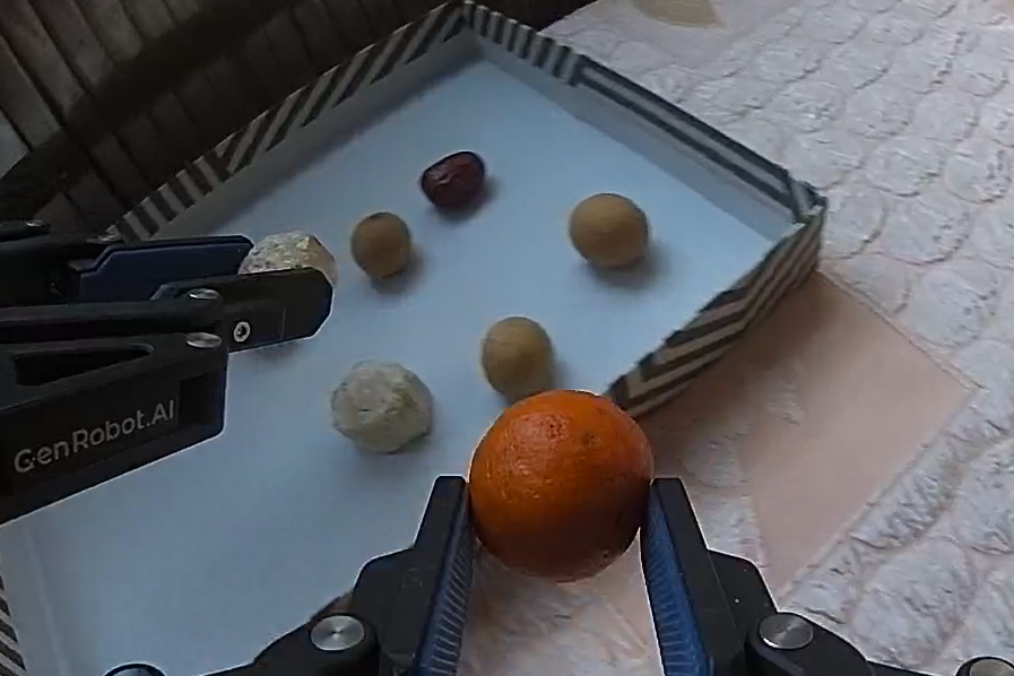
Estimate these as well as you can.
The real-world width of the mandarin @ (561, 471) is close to 30 mm.
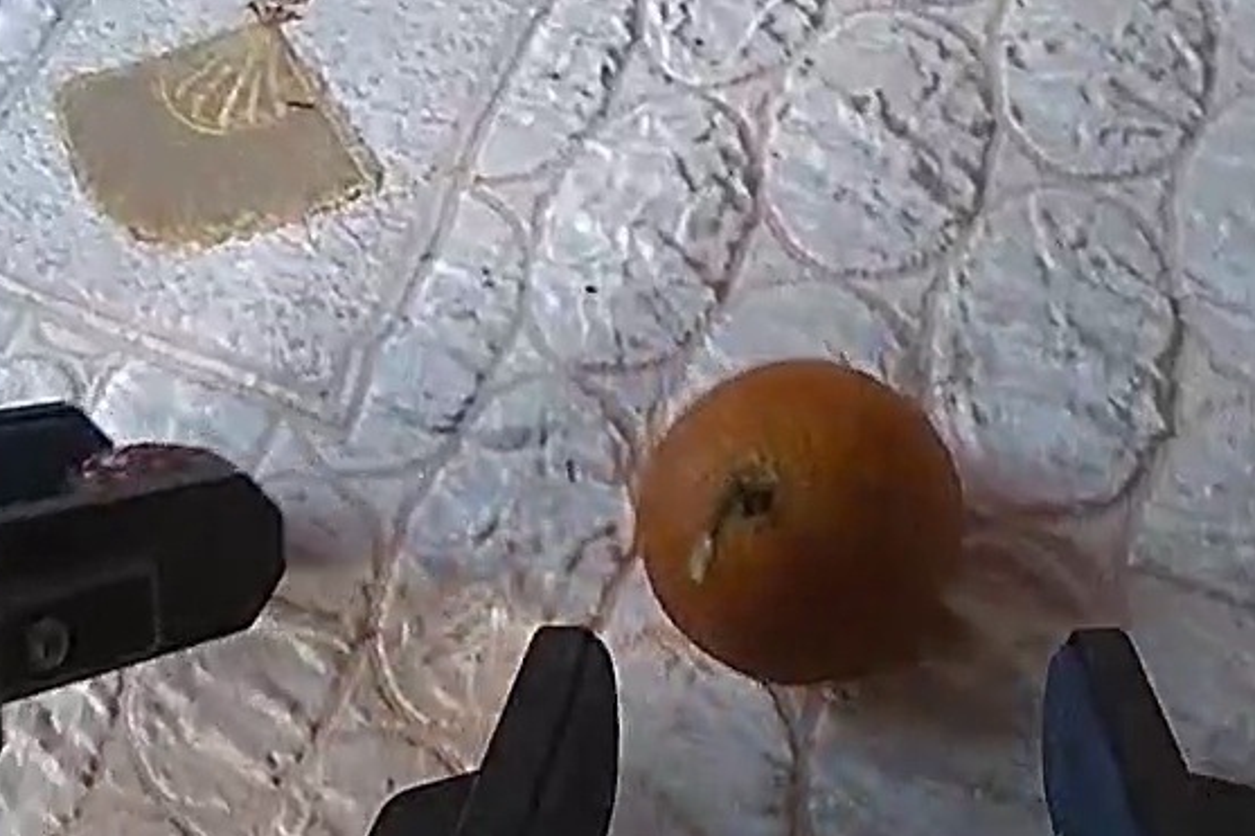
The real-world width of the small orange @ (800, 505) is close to 31 mm.
